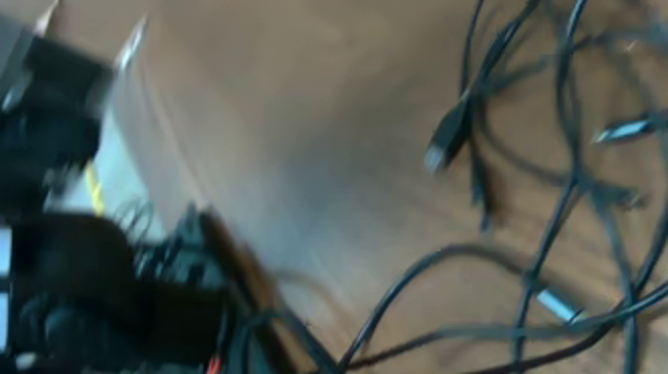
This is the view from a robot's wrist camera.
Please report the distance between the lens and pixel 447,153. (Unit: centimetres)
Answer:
Estimated at 39.9 cm.
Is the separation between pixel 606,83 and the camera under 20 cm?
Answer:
No
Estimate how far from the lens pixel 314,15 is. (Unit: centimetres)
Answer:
60.0 cm or so.
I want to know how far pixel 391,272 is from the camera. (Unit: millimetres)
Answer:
410 mm.
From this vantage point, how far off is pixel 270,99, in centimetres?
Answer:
60.8 cm, roughly.
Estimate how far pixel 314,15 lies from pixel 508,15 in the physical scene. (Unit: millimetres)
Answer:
Straight line: 234 mm.
